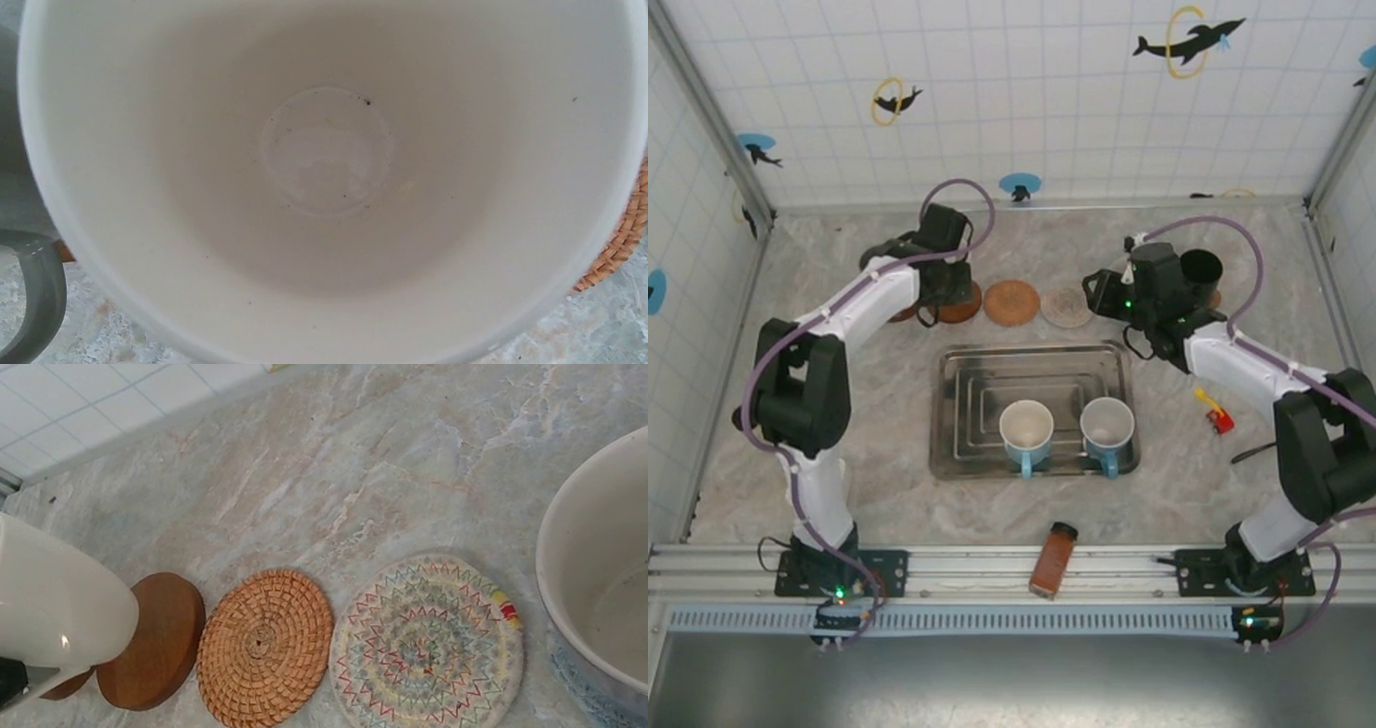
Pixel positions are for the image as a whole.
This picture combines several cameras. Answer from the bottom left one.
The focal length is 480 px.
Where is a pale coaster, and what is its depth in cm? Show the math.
Pixel: (427, 654)
Endpoints: (352, 600), (503, 714)
Span in the image = √((503 - 352)² + (714 - 600)²) = 189 px
Physical span ≈ 10.3 cm
Distance = focal length · physical span / span in the image = 480 · 10.3 / 189 = 26.2 cm
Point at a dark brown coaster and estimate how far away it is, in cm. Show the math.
Pixel: (159, 642)
Endpoints: (124, 709), (184, 579)
Span in the image = √((184 - 124)² + (709 - 579)²) = 143 px
Physical span ≈ 10.5 cm
Distance = focal length · physical span / span in the image = 480 · 10.5 / 143 = 35.2 cm
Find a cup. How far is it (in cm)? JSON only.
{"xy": [25, 600], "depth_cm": 25.6}
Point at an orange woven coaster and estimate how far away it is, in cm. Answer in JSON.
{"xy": [265, 647], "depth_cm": 30.7}
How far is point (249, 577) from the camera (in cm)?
34.1
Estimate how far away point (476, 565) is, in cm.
25.8
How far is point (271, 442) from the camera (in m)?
0.40
